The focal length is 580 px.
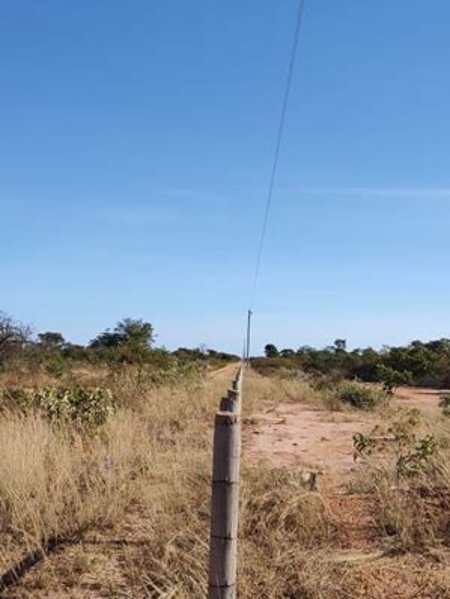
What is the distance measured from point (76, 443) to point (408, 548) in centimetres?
376

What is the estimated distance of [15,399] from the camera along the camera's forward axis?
779 cm

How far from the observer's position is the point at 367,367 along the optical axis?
3391 cm

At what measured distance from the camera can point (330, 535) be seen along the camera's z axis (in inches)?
179

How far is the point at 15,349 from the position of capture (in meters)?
23.0

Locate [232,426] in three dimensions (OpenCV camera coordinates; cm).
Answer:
(3, 53, 235)

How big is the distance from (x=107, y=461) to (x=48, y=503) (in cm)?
136

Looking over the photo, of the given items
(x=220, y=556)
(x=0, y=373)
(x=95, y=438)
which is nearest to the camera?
(x=220, y=556)

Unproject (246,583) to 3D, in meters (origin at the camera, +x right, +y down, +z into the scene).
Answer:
(0.13, 1.74, 3.45)

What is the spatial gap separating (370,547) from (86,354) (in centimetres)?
2754

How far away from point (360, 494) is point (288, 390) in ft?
46.5

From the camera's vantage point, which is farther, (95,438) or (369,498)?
(95,438)

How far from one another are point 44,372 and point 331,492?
626 inches

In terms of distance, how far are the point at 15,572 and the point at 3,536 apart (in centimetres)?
59

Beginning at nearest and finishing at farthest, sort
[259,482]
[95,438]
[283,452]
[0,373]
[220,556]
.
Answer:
[220,556]
[259,482]
[95,438]
[283,452]
[0,373]

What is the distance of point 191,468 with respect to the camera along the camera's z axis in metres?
5.95

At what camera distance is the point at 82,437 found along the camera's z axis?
6.95 meters

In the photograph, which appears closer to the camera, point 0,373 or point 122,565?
point 122,565

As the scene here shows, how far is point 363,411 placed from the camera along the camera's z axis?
14.8 m

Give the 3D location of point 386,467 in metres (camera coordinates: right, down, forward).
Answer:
(1.80, 1.90, 6.45)

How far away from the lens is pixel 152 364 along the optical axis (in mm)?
17966

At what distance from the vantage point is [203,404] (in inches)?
477

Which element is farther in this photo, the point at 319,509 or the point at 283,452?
the point at 283,452
